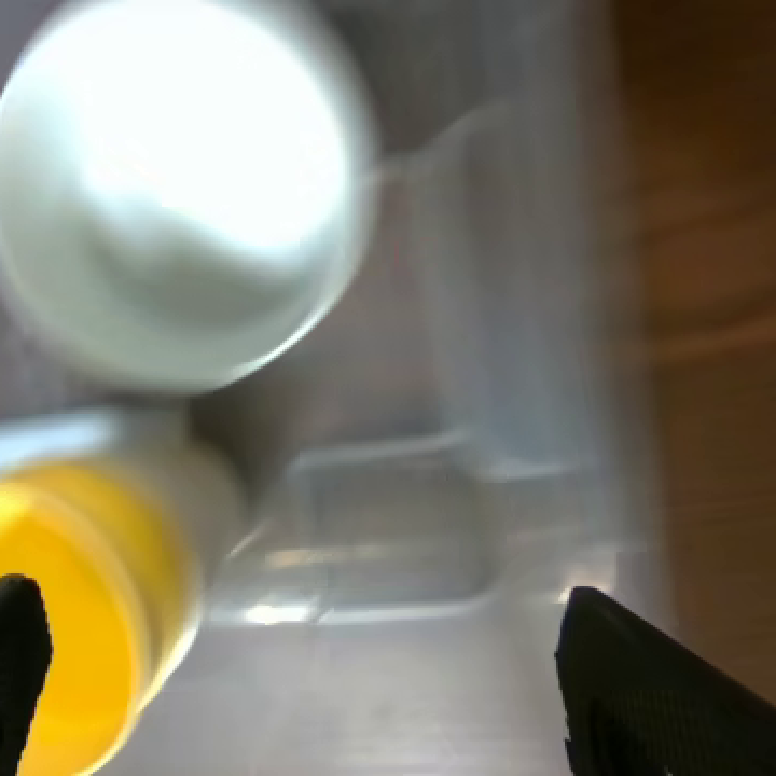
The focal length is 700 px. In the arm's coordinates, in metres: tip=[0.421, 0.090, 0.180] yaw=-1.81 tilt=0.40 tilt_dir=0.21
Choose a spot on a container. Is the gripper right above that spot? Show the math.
Container: at (432, 440)
Going straight down, the gripper lands at: (381, 440)
Error right in the image ≈ 0.019 m
Error up in the image ≈ 0.001 m
Image right, in the arm's axes = (cos(yaw), sin(yaw)) = (cos(-1.81), sin(-1.81)) = (-0.237, -0.972)
Image up, in the arm's axes = (-sin(yaw), cos(yaw)) = (0.972, -0.237)
Move = error right × image right + error up × image up = 0.019 × (-0.237, -0.972) + 0.001 × (0.972, -0.237) = (-0.004, -0.019) m
Goal = tip + move = (0.421, 0.090) + (-0.004, -0.019) = (0.417, 0.071) m
Length of the move = √((-0.004)² + (-0.019)²) = 0.019 m
Lined up (within 0.02 m)? 0.019 < 0.02, so yes
